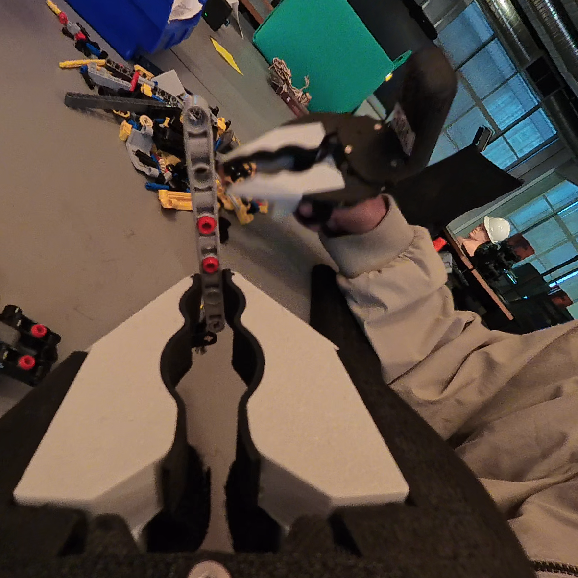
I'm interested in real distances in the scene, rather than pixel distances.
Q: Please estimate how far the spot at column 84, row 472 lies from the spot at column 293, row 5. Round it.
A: About 1.49 m
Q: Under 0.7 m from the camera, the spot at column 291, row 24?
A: Nope
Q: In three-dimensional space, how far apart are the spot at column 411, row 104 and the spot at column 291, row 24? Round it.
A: About 1.16 m
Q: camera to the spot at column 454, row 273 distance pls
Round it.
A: About 4.33 m
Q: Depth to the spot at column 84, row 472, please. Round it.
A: About 0.06 m
